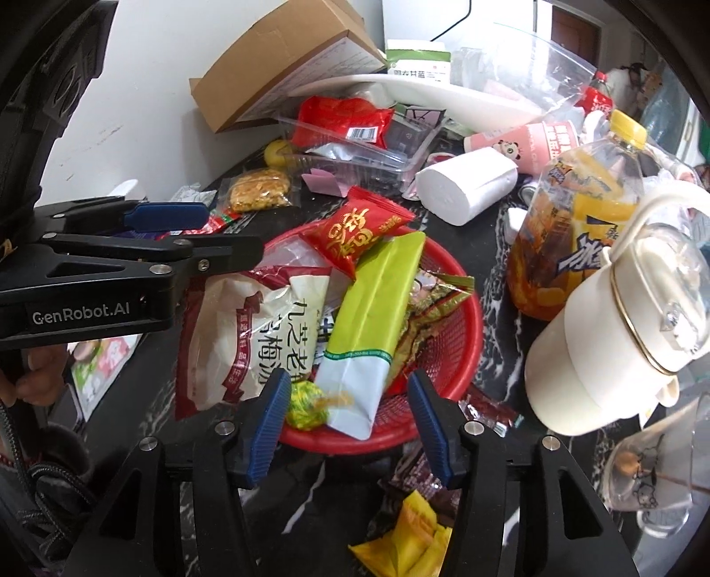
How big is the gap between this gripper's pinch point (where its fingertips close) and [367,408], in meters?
0.019

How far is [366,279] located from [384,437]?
0.309ft

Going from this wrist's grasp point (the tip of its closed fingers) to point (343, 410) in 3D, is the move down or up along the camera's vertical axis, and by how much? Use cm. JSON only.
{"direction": "down", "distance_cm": 2.0}

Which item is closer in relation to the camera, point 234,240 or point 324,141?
point 234,240

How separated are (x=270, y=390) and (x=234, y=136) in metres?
0.517

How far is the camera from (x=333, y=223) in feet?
0.581

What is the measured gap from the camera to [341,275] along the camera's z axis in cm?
17.6

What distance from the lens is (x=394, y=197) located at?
13.06 inches

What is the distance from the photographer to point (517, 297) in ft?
0.699

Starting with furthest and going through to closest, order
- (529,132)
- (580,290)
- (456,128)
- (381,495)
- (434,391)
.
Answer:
(456,128)
(529,132)
(381,495)
(580,290)
(434,391)

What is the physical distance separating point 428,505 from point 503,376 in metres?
0.119

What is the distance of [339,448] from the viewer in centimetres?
12.3

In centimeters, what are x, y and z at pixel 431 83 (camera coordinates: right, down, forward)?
(9.9, -26.4, 23.9)

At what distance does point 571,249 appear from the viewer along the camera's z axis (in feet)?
0.460

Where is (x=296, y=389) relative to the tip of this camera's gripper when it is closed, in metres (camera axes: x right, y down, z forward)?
(-0.030, 0.010, 0.013)

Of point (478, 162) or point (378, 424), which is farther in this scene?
point (478, 162)

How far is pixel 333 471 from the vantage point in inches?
6.49

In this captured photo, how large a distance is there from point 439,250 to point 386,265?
0.176ft

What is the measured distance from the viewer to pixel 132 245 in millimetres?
71

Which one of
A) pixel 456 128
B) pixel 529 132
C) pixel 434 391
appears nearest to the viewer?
pixel 434 391

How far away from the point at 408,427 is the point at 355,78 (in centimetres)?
38.1

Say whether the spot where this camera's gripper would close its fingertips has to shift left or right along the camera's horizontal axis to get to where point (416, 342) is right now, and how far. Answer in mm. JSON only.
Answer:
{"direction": "right", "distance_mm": 43}

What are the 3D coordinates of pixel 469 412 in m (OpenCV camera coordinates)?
(0.079, 0.072, 0.159)

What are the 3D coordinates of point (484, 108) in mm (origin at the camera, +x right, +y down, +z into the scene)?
(187, -270, 273)

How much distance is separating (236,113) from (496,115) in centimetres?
36.2

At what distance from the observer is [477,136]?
32.0 centimetres

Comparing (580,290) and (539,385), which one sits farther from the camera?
(539,385)
